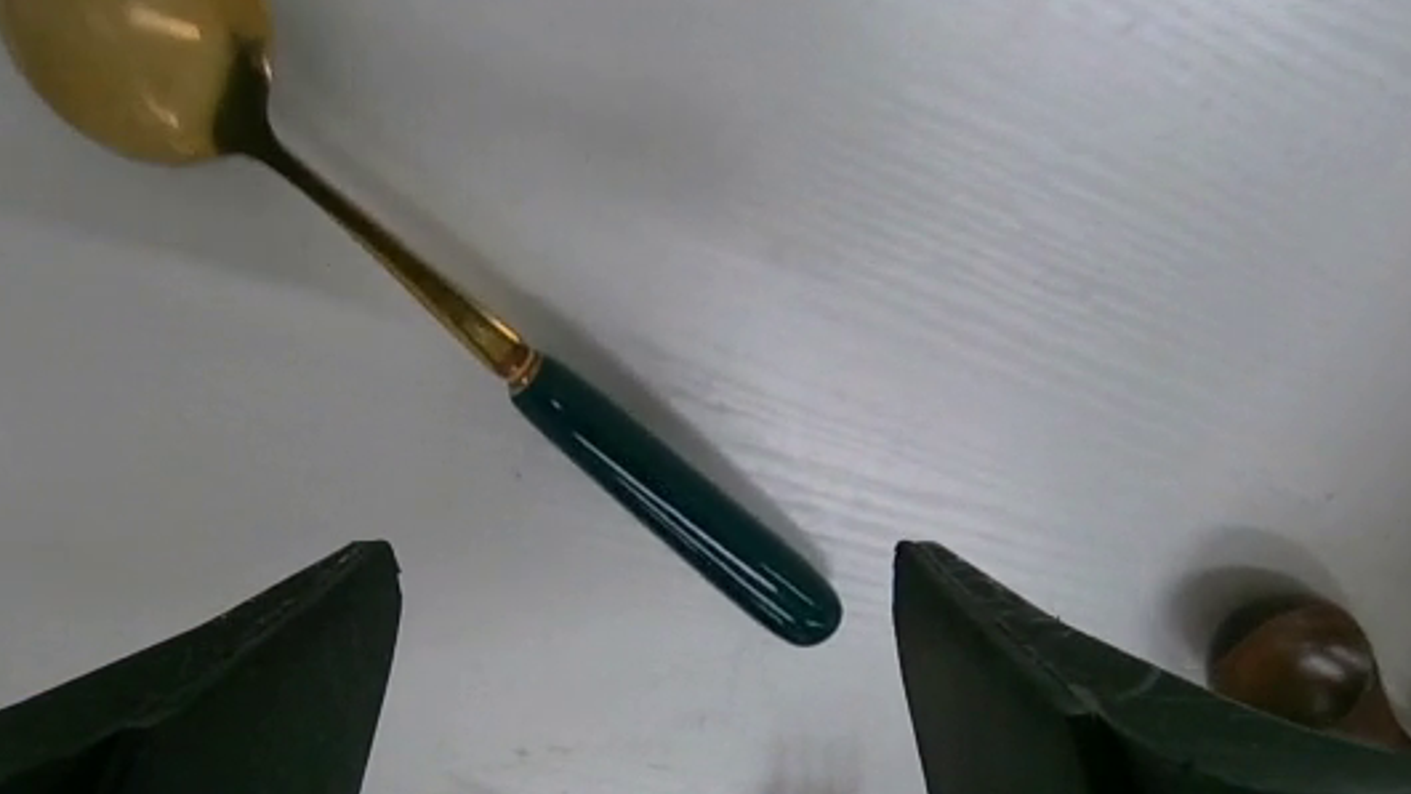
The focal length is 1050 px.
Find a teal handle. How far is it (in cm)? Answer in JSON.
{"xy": [650, 480], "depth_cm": 18.9}
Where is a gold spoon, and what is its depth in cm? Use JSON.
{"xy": [129, 6], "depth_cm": 13.8}
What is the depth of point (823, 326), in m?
0.18
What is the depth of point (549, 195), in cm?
17.1
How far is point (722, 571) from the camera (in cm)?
19.8
